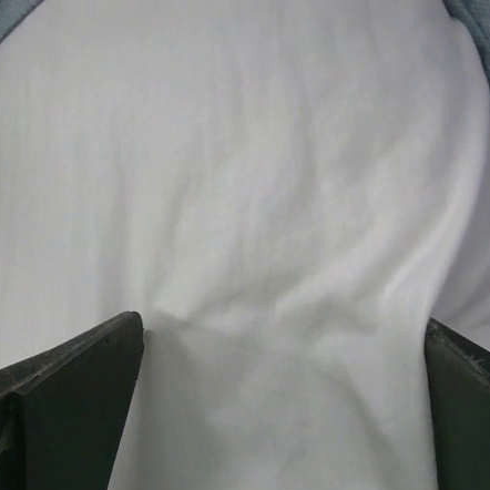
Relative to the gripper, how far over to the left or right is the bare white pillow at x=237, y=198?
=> Left 0.012 m.
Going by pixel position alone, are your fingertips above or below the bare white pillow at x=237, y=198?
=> Below.
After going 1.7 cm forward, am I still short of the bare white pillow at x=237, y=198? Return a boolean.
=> True
